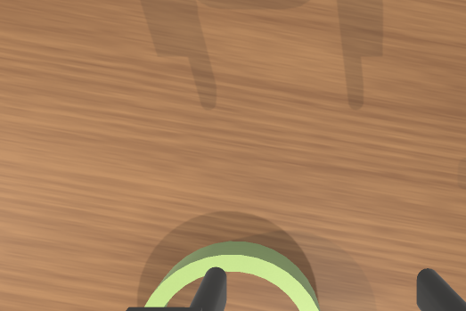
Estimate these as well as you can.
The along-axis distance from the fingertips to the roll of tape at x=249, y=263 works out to 6.6 centimetres.
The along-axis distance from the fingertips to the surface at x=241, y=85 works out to 9.2 centimetres.
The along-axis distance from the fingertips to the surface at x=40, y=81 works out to 9.0 centimetres.
